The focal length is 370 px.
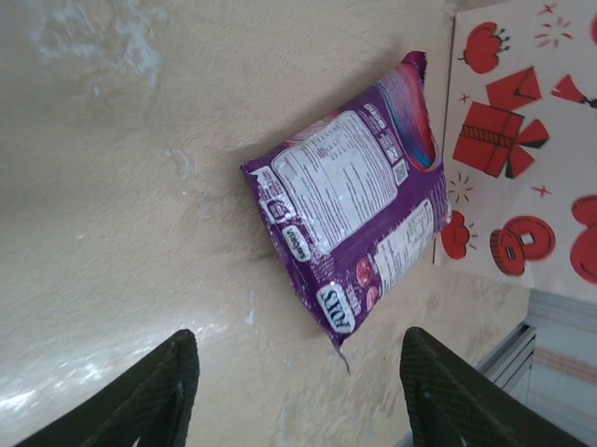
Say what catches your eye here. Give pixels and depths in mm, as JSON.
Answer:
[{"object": "bag", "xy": [522, 139], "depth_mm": 259}, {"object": "purple packet", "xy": [354, 195], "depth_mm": 194}]

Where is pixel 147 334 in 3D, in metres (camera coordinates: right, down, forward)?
(-0.063, 0.049, 0.155)

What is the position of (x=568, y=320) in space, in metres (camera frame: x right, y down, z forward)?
(0.447, 0.163, 0.587)

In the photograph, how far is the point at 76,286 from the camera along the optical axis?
134 millimetres

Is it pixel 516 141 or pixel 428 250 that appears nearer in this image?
pixel 516 141

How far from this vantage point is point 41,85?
11.8 cm

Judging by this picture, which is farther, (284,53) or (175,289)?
(284,53)

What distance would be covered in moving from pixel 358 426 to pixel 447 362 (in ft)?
0.802

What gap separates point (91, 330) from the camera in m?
0.140

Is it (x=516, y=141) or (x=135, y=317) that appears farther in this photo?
(x=516, y=141)

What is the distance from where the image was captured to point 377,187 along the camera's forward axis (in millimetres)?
201

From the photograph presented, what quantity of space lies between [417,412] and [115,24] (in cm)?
15.7

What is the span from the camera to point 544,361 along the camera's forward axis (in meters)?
0.623

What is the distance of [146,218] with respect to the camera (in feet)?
0.486

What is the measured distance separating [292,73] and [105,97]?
93 millimetres

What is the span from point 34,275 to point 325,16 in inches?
7.23

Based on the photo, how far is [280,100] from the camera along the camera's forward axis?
0.185m

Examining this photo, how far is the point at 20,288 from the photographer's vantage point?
0.122 m
